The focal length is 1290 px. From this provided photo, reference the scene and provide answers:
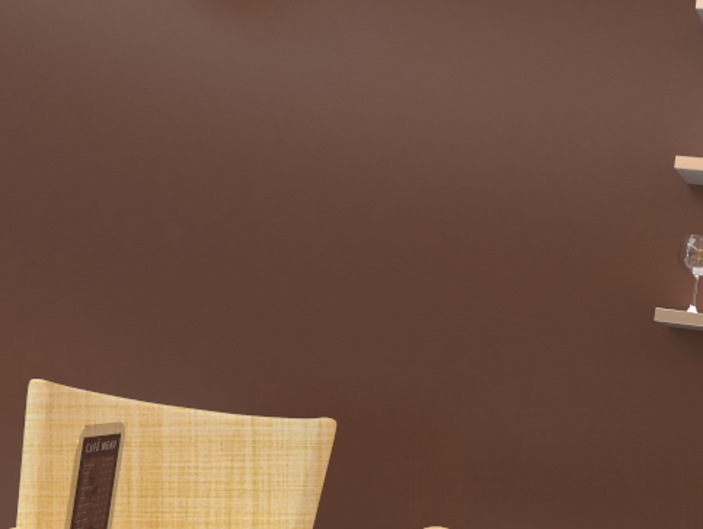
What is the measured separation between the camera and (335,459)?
3.94 metres

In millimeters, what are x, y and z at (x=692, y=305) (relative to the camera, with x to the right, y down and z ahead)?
(953, 113, 3544)

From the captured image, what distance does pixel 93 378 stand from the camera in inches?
161

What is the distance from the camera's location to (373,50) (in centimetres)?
403

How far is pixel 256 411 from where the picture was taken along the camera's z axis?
4.00m

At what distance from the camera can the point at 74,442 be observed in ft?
10.4

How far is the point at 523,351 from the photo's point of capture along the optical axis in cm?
382

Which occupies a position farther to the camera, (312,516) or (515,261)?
(515,261)

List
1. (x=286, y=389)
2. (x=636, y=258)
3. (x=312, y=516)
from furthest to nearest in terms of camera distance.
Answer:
1. (x=286, y=389)
2. (x=636, y=258)
3. (x=312, y=516)

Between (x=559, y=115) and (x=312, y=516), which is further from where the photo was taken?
(x=559, y=115)

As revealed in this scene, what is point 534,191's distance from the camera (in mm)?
3857

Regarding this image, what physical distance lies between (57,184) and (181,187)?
15.2 inches

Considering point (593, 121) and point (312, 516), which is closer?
point (312, 516)

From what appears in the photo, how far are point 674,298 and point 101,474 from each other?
202 cm

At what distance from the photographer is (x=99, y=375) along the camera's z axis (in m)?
4.08

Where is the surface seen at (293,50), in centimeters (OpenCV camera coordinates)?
(-18, -66, 408)

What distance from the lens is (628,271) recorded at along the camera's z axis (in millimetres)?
3743

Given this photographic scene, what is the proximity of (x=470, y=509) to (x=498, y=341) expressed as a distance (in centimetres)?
51

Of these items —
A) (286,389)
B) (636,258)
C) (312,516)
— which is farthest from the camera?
(286,389)

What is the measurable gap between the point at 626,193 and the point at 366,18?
38.5 inches

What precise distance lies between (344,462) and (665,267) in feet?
3.72

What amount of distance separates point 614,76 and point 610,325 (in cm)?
74

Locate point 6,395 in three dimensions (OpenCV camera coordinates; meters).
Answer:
(-1.06, 0.41, 4.11)
